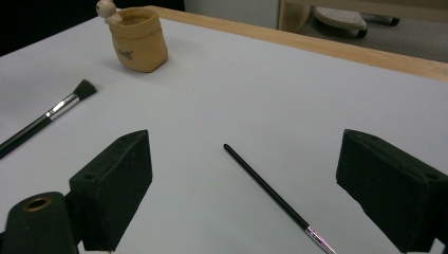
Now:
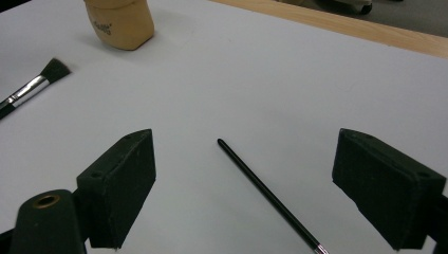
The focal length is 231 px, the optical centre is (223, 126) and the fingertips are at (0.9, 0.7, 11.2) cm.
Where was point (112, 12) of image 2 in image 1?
[134, 41]
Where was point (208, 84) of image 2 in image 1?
[215, 99]
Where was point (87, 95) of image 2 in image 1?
[111, 110]
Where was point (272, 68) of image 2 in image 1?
[271, 85]
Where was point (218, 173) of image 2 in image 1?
[224, 172]
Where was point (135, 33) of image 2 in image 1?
[152, 58]
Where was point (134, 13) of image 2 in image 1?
[152, 41]
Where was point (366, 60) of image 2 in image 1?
[351, 78]
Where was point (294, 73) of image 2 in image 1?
[290, 89]
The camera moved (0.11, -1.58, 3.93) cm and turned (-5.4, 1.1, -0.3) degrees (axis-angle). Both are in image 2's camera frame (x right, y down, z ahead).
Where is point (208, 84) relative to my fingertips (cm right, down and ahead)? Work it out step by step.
Same point in image 1: (215, 99)
Lens distortion: small
Corrected for the turn = (215, 99) rotated by (5.4, -1.1, 0.3) degrees = (211, 77)
Shift in y = 77 - 84 = -7 px, too small to triangulate
Depth by eye ~ 26.6 cm
Right of the camera = (x - centre x) * depth / focal length = (208 - 223) * 26.6 / 231 = -1.7 cm
Down from the camera = (y - centre y) * depth / focal length = (84 - 126) * 26.6 / 231 = -4.8 cm
Offset = (right, down, depth) - fingertips = (-1.7, -4.8, 26.6) - (0.9, 0.7, 11.2) = (-2.6, -5.5, 15.4) cm
Between the fingers? no
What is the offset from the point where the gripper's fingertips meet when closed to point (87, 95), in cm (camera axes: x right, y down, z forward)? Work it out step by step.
Same point in image 1: (111, 110)
Lens distortion: small, but the point shifts too little to triangulate reliably
Depth by eye ~ 26.4 cm
Right of the camera ~ -15.8 cm
Down from the camera ~ -3.6 cm
Offset = (right, down, depth) - fingertips = (-15.8, -3.6, 26.4) - (0.9, 0.7, 11.2) = (-16.7, -4.3, 15.2) cm
Between the fingers? no
